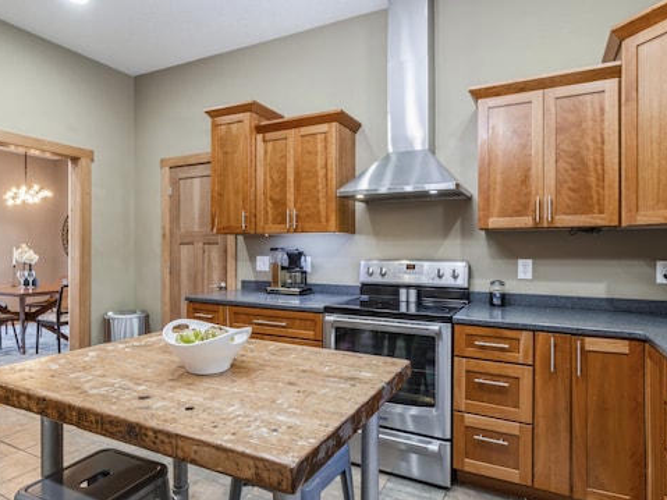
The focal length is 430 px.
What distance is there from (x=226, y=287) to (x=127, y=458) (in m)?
2.50

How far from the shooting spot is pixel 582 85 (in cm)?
232

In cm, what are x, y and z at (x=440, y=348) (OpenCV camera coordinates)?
(58, 54, 232)

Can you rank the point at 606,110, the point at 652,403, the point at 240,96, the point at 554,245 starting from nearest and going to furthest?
the point at 652,403 < the point at 606,110 < the point at 554,245 < the point at 240,96

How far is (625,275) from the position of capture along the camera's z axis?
8.31ft

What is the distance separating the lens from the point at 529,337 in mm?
2150

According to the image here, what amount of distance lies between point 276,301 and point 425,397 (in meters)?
1.16

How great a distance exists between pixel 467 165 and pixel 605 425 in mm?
1738

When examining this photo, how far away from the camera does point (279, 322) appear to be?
2.82 metres

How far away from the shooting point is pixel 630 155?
2.17 m

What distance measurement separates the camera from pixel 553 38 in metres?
2.76

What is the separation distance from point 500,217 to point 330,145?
1.24 metres

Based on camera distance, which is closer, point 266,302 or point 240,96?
point 266,302

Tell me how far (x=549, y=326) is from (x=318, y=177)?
5.77ft

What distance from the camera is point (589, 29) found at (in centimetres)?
267

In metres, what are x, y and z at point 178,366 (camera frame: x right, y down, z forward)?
(-0.50, 0.38, 1.37)

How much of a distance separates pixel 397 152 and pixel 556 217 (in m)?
1.09

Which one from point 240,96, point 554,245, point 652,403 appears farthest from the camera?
point 240,96

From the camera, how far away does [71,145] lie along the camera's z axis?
3.85 meters

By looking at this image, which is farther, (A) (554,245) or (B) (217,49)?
(B) (217,49)

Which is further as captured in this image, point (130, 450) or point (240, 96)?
point (240, 96)

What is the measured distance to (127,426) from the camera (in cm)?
94

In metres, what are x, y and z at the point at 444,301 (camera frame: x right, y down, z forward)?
(0.75, 0.35, 2.90)
